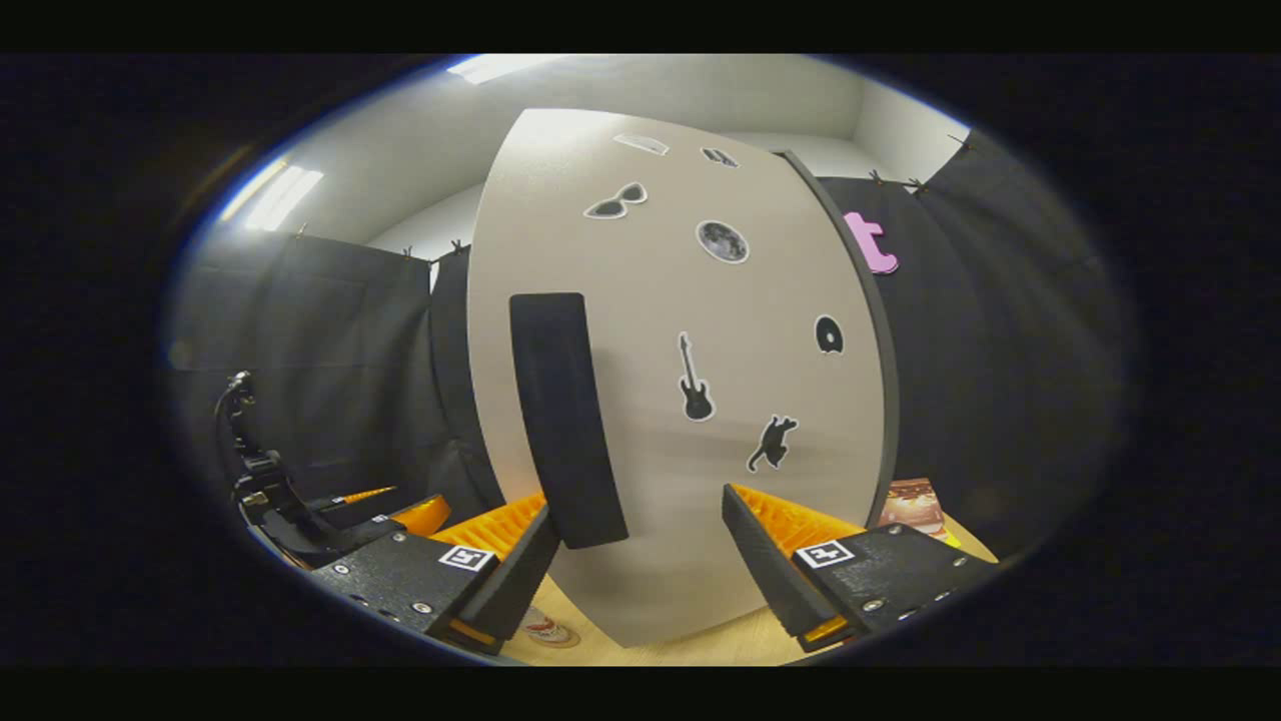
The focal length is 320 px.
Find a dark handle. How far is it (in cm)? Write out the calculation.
Position in the image: (563, 416)
Edges: (524, 427), (600, 412)
Apparent span = √((600 - 524)² + (427 - 412)²) = 77 px
Real span ≈ 3.1 cm
Distance = focal length · real span / apparent span = 320 · 3.1 / 77 = 12.9 cm
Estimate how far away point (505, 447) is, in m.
0.139
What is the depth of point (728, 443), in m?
0.176
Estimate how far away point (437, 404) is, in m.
0.845
